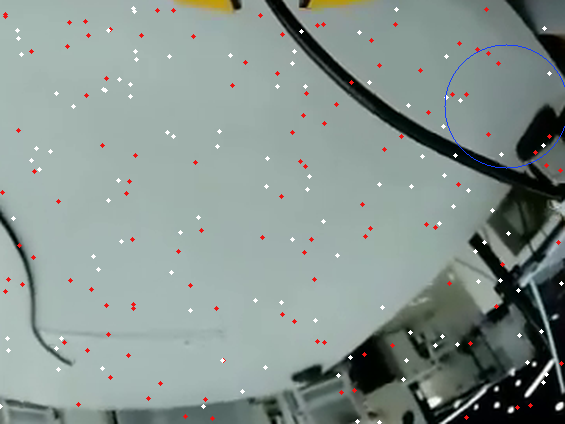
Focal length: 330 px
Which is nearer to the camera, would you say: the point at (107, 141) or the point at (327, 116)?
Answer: the point at (107, 141)
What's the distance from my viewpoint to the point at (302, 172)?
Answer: 0.307 meters
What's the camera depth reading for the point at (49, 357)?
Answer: 0.447 meters
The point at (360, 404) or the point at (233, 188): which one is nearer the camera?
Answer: the point at (233, 188)
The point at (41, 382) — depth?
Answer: 0.537 meters
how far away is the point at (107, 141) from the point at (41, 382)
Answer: 0.702 meters
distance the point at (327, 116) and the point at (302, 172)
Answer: 0.062 meters
